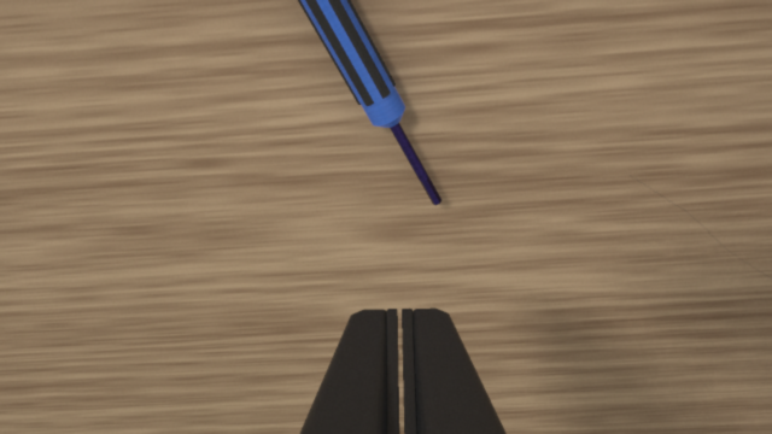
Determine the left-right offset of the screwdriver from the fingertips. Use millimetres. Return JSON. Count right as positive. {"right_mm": -8}
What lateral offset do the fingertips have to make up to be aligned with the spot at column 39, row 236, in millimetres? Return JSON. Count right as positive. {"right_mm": -120}
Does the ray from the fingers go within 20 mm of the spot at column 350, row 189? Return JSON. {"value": false}
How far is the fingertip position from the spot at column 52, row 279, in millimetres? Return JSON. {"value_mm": 169}
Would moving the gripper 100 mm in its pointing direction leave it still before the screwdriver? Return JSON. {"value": false}
